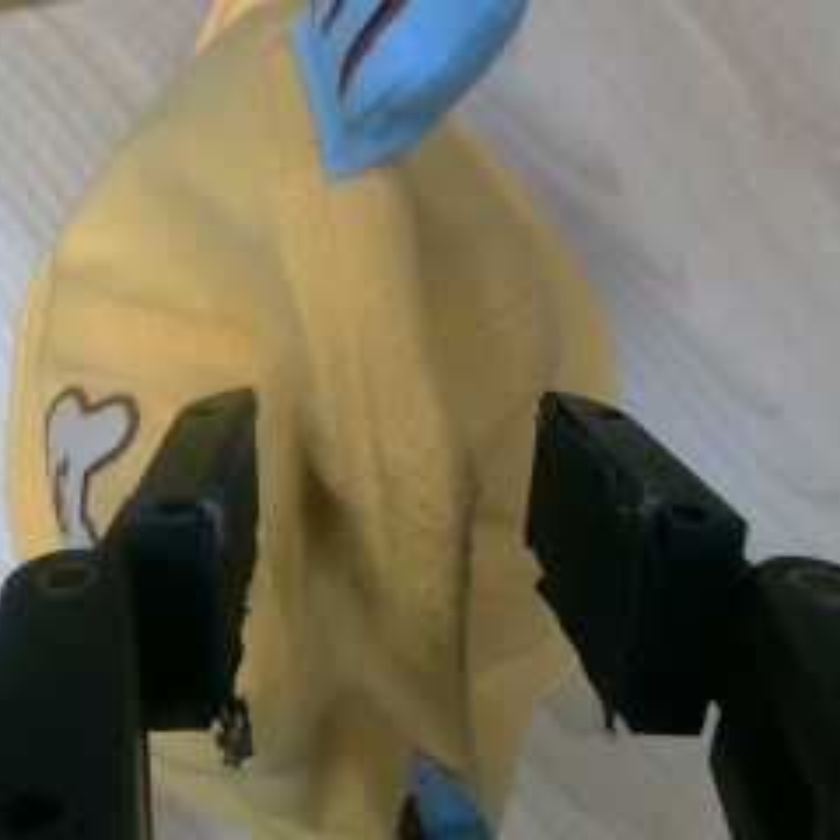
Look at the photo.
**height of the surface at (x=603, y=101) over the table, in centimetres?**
0.0

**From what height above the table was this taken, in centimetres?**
22.5

